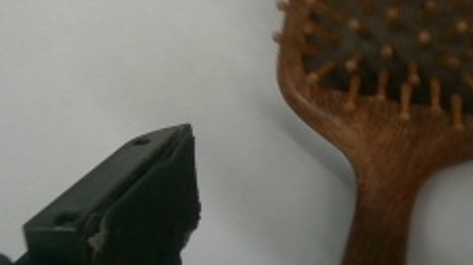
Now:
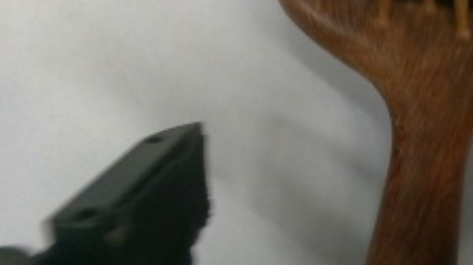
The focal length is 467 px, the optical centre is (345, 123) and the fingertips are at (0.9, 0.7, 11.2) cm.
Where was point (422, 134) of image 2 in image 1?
[377, 190]
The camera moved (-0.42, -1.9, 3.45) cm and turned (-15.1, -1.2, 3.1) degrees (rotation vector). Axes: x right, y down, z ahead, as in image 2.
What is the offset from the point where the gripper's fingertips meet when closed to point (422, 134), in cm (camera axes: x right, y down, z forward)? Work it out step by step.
Match in image 1: (377, 190)
Lens distortion: small
Corrected for the turn = (377, 190) rotated by (15.1, 1.2, -3.1) degrees = (387, 64)
Parallax in y = 64 - 134 = -70 px
Pixels from centre = 64 - 123 = -59 px
Depth = (focal length * move down - pixels from centre * move ahead) / parallax = (467 * (-1.9) - (-59) * 3.45) / (-70) = (-887.3 - (-203.55)) / (-70) = -683.75 / (-70) = 9.8 cm
Right of the camera = (x - centre x) * depth / focal length = (422 - 345) * 9.8 / 467 = 1.6 cm
Down from the camera = (y - centre y) * depth / focal length = (134 - 123) * 9.8 / 467 = 0.2 cm
From the fingertips = (right, down, depth) - fingertips = (1.6, 0.2, 9.8) - (0.9, 0.7, 11.2) = (0.7, -0.5, -1.4) cm
If I closed now, would that point be between the fingertips? yes
